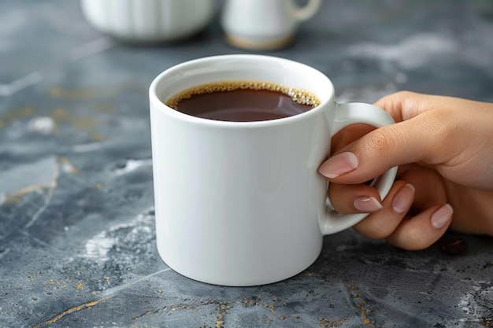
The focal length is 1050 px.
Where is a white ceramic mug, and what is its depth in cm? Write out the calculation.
Location: (248, 175)
Edges: (210, 281), (286, 60)
Span in pixels = sqrt((286 - 210)^2 + (281 - 60)^2) = 234 px
True span ≈ 10.4 cm
Distance = focal length * true span / span in pixels = 1050 * 10.4 / 234 = 46.7 cm
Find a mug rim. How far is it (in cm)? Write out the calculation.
Location: (235, 123)
Edges: (149, 90), (333, 92)
Span in pixels = sqrt((333 - 149)^2 + (92 - 90)^2) = 184 px
True span ≈ 8.1 cm
Distance = focal length * true span / span in pixels = 1050 * 8.1 / 184 = 46.2 cm
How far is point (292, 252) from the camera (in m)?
0.480
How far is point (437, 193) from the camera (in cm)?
53.1
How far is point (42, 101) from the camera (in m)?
0.662
